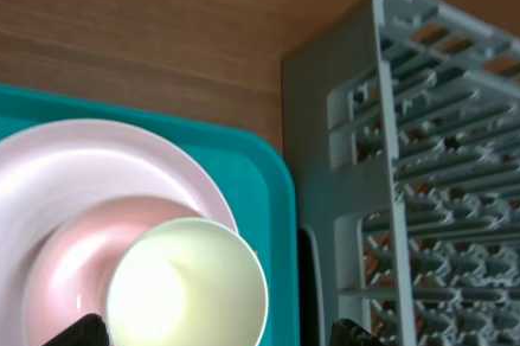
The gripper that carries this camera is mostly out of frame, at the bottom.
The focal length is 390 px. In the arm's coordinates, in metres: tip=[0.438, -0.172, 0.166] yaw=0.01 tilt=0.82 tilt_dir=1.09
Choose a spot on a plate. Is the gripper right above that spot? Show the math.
Plate: at (72, 164)
Where the gripper would land: (100, 310)
Offset right in the image ≈ -0.024 m
Offset up in the image ≈ 0.089 m
Image right, in the arm's axes = (cos(yaw), sin(yaw)) = (cos(0.01), sin(0.01)) = (1.000, 0.010)
Image up, in the arm's axes = (-sin(yaw), cos(yaw)) = (-0.010, 1.000)
Move = offset right * image right + offset up * image up = -0.024 * (1.000, 0.010) + 0.089 * (-0.010, 1.000) = (-0.025, 0.089) m
Goal = tip + move = (0.438, -0.172) + (-0.025, 0.089) = (0.413, -0.083) m
Length of the move = sqrt((-0.025)^2 + 0.089^2) = 0.092 m
Lined up (within 0.02 m)? 0.092 >= 0.02, so no
